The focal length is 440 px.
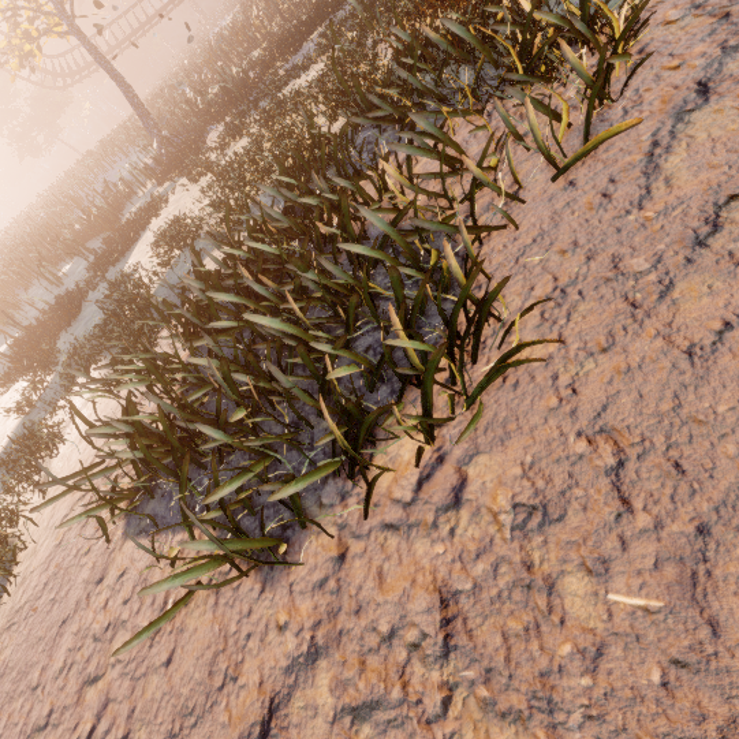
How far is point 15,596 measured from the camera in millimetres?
5192

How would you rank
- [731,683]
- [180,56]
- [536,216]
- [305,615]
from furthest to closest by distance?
[180,56] → [536,216] → [305,615] → [731,683]

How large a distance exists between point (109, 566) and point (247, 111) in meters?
14.6

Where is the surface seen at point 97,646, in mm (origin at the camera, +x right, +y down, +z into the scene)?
(-2343, 2385, 3755)

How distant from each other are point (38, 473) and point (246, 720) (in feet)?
21.0

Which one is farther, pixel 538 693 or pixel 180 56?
pixel 180 56

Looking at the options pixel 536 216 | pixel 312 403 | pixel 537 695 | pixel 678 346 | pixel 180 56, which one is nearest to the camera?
pixel 537 695

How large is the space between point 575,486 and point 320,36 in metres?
15.3

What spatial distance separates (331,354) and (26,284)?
19332 mm

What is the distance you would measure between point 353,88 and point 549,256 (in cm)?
676

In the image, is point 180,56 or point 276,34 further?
point 180,56

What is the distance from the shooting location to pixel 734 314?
217 centimetres

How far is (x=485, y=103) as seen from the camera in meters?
4.67

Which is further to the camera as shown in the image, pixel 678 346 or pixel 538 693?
pixel 678 346

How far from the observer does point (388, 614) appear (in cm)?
238

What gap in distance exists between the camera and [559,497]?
7.12 ft

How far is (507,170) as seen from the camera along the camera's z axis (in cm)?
397

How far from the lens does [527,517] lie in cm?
222

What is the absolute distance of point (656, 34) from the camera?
386cm

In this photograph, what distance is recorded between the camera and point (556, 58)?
4249 millimetres

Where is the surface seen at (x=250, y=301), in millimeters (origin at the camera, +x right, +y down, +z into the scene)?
(-1322, -763, 4806)

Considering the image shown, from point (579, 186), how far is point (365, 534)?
2950mm

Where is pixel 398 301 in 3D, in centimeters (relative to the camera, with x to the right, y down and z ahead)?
(21, -52, 327)
